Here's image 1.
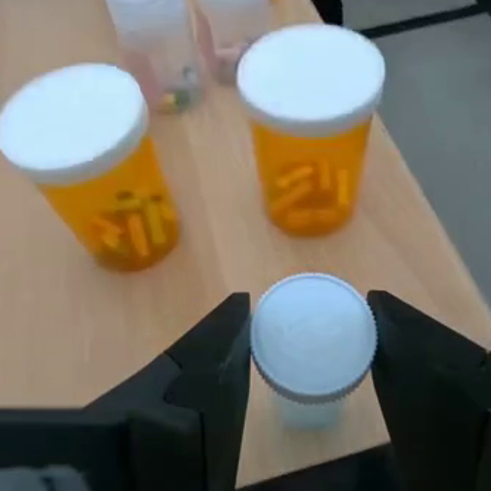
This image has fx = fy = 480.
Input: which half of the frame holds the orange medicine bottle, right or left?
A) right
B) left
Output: B
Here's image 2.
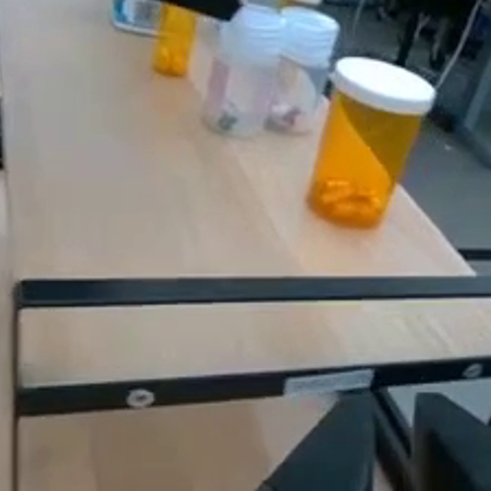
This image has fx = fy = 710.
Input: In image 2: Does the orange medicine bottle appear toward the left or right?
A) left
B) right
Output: B
